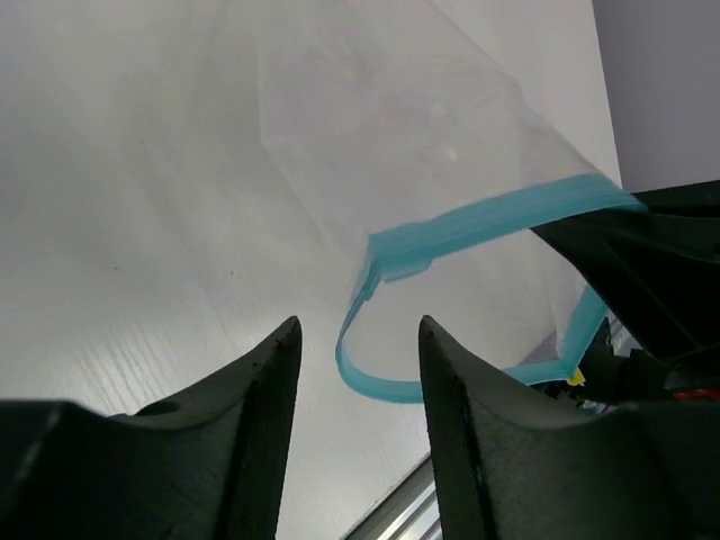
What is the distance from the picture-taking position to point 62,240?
231mm

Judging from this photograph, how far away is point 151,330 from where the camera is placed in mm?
258

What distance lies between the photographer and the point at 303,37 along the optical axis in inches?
12.31

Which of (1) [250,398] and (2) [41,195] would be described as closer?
(1) [250,398]

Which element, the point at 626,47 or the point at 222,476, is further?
the point at 626,47

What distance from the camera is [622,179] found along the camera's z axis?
700mm

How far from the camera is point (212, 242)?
0.28 m

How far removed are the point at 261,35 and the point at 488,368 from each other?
0.927ft

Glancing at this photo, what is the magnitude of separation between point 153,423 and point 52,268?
21.3cm

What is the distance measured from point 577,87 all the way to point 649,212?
491mm

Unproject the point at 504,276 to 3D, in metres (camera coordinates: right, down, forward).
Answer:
(0.154, 0.008, 0.468)

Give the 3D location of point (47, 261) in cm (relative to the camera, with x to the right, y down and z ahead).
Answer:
(-16.3, -0.4, 22.7)

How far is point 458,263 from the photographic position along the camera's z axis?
0.42 meters

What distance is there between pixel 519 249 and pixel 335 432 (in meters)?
0.28

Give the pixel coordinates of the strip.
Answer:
[371,383]

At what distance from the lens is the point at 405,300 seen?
1.250 ft

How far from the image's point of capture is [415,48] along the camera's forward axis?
0.38 meters

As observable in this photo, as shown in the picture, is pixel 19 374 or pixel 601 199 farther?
pixel 19 374
